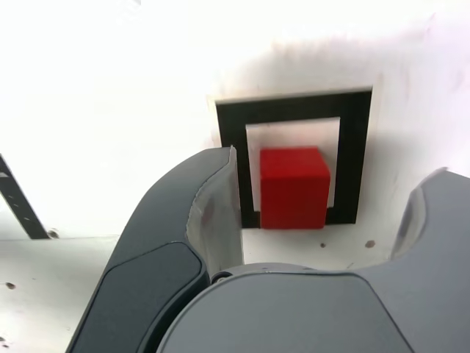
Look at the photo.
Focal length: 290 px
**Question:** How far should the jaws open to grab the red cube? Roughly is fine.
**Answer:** roughly 40 mm

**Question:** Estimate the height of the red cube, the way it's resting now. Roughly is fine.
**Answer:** roughly 38 mm

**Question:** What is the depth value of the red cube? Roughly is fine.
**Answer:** roughly 168 mm

